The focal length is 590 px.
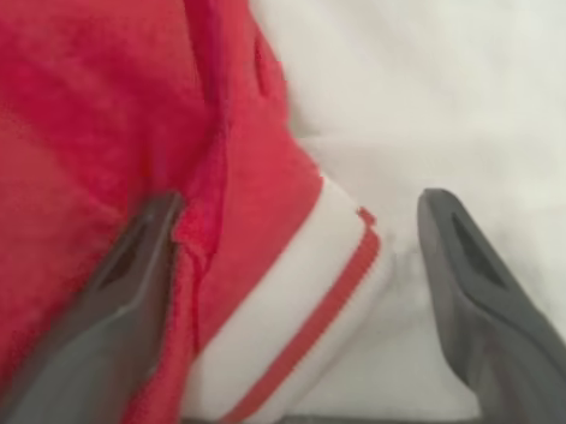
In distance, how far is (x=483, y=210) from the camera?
0.118 metres

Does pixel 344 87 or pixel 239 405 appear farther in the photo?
pixel 344 87

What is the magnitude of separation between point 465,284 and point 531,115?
5.7 centimetres

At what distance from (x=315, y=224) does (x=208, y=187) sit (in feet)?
0.067

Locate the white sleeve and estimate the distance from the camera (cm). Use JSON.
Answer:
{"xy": [451, 77], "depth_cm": 13.1}

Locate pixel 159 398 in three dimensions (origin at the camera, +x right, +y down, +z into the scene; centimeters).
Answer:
(-1.9, 2.9, 9.4)

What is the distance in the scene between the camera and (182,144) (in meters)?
0.106

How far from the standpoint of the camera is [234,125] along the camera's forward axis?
0.103 metres

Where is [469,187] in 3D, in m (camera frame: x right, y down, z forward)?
(0.039, -0.005, 0.120)

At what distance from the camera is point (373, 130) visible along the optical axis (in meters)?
0.127

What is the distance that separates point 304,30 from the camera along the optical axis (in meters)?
0.136

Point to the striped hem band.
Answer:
(273,303)

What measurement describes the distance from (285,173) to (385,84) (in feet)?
0.143

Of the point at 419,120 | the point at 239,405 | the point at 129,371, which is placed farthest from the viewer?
the point at 419,120

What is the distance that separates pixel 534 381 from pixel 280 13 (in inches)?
3.85

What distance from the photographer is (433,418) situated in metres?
0.105

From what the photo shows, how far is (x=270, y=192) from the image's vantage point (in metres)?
0.102

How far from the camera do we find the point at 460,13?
138mm

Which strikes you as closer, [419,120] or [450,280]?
[450,280]
